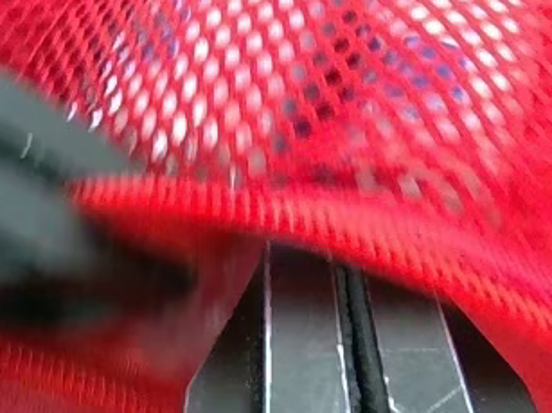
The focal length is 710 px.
The picture puts the spot at column 96, row 105 at a depth of 10.0 centimetres.
The distance from the spot at column 418, row 191 to the spot at column 468, row 268 is 1.2 centimetres.
The actual distance between the spot at column 432, row 397 and the spot at column 347, row 182 is close to 2.6 centimetres.
